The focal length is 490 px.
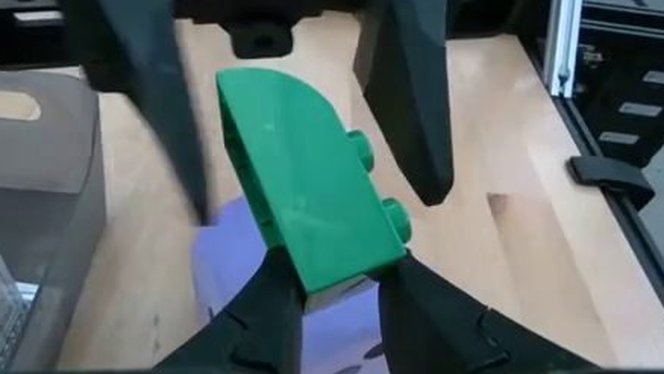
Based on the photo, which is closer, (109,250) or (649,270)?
(109,250)

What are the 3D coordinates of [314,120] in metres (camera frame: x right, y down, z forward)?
(-0.004, -0.013, 0.097)

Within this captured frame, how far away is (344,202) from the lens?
0.305 ft

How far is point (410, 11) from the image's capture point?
0.398ft

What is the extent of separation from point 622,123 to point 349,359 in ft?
1.794

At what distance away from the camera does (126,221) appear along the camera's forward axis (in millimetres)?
283

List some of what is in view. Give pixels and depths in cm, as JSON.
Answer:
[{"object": "green block", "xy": [308, 190], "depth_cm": 9.2}]

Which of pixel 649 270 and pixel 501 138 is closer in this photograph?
pixel 649 270

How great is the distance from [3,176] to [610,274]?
375 millimetres

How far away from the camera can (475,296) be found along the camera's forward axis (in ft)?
0.951

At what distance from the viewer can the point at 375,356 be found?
0.652ft

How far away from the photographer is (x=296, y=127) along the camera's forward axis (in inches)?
3.77

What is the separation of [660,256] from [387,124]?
0.289 m

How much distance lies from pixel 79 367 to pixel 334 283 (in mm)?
191

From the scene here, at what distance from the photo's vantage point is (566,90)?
464 mm

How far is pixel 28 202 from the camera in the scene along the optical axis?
0.278 meters

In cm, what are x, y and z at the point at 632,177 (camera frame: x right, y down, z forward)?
(22.1, -0.7, 38.1)

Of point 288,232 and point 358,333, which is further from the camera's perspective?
point 358,333
